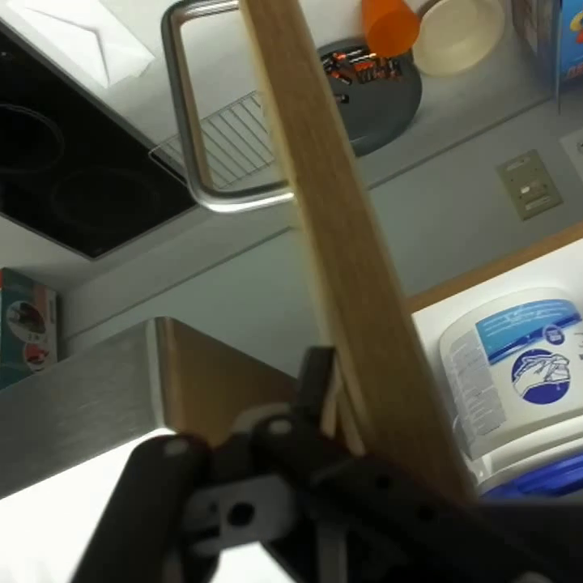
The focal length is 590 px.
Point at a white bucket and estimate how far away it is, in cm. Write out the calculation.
Location: (553, 431)
Opposite edges: (499, 298), (577, 488)
Size in the image = sqrt((577 - 499)^2 + (488 - 298)^2) = 205 px
Real size: about 19.5 cm
Distance from the camera = focal length * real size / size in the image = 590 * 19.5 / 205 = 56.1 cm
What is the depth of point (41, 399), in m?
0.385
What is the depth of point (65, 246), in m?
1.083
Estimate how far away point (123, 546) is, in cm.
8.5
